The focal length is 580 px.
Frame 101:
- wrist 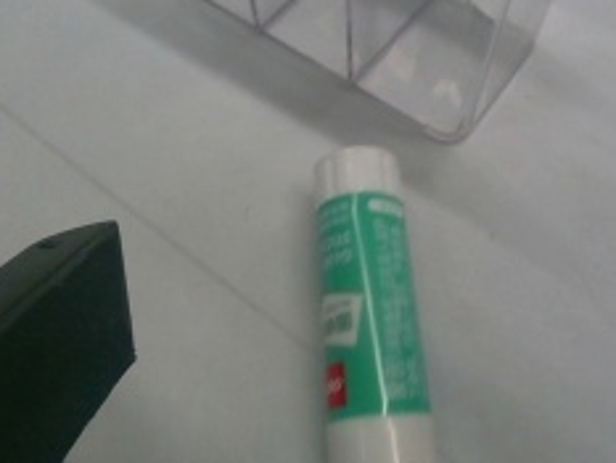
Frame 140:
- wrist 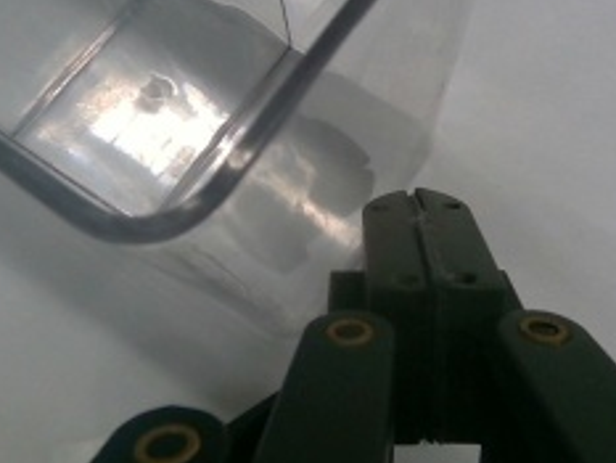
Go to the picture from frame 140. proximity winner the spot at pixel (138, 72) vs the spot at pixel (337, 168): the spot at pixel (337, 168)
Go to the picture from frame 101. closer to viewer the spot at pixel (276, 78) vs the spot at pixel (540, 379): the spot at pixel (540, 379)
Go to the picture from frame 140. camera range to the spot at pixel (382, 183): 11.7cm
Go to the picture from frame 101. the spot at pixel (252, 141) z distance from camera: 19.0cm
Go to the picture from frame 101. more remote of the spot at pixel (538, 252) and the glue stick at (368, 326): the spot at pixel (538, 252)
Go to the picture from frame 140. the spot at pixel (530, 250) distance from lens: 12.3cm
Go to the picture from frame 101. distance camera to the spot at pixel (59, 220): 18.4cm
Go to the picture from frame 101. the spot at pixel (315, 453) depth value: 15.1cm
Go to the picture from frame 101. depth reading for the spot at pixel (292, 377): 15.9cm
